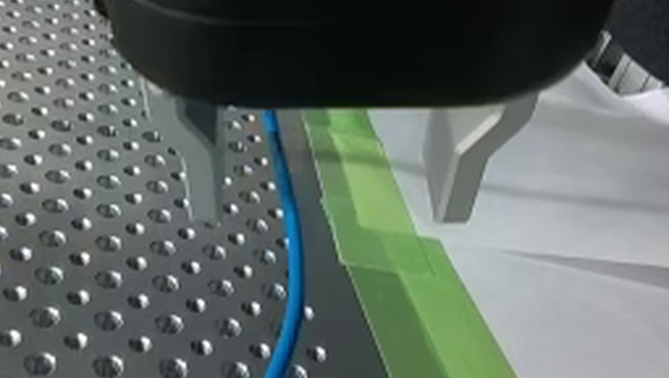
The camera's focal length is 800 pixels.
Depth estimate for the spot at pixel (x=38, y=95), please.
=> 14.0 in
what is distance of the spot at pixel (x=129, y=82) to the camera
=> 15.5 in
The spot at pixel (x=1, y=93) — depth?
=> 13.7 in
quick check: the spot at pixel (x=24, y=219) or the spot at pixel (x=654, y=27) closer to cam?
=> the spot at pixel (x=24, y=219)
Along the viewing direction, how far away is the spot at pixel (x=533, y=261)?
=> 14.3 in
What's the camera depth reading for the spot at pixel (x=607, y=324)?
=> 13.4 in
